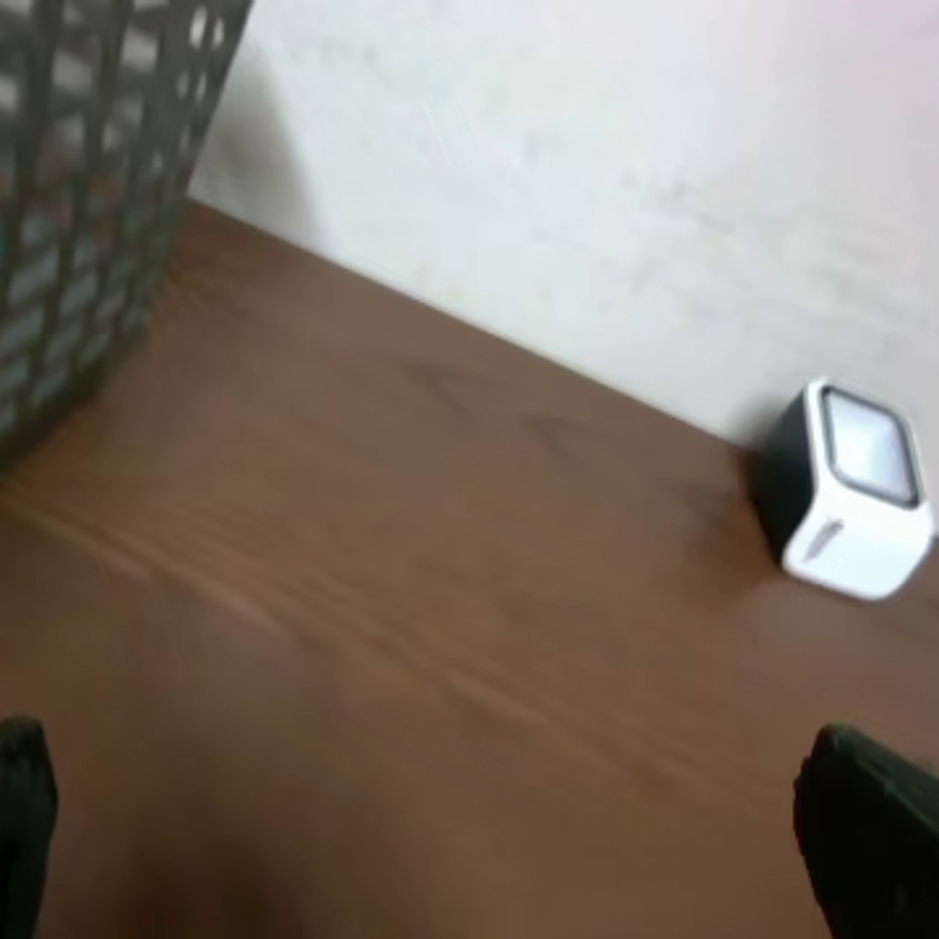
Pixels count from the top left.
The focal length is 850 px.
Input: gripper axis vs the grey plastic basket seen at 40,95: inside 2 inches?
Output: no
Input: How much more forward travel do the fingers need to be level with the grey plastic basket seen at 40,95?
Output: 16.7 centimeters
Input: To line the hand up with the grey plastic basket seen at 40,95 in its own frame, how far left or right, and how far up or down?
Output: left 10.1 centimeters, then up 6.4 centimeters
